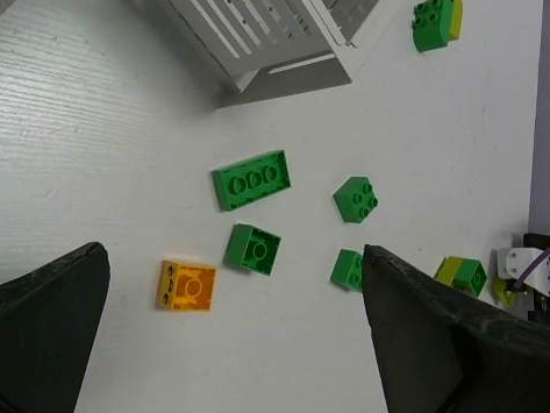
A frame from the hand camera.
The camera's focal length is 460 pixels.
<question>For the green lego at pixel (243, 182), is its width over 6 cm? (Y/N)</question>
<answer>N</answer>
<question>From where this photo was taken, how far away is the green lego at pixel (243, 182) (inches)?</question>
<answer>It's about 13.7 in away.</answer>
